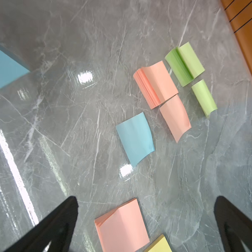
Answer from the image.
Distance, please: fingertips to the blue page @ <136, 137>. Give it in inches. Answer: From the end effector fingertips to the blue page @ <136, 137> it is 7.0 inches.
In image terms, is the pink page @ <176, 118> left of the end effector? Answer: no
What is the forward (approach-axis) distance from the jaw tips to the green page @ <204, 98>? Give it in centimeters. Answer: Depth-wise, along the approach, the green page @ <204, 98> lies in front of the fingers by 26.4 centimeters.
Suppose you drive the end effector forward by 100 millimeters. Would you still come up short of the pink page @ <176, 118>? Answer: yes
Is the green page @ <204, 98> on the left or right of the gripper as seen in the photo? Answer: Compared with the jaws, the green page @ <204, 98> is off to the right.
